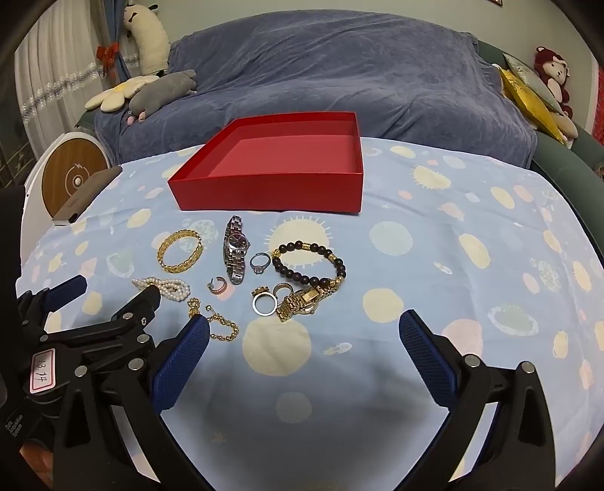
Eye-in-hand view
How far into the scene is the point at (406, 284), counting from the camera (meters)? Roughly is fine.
around 0.19 meters
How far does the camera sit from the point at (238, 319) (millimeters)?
around 180 millimeters
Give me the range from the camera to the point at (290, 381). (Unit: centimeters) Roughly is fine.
around 14 centimeters
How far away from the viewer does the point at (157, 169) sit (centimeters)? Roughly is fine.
around 40 centimeters
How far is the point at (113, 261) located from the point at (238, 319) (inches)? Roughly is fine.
around 8 inches
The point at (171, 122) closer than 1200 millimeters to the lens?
yes
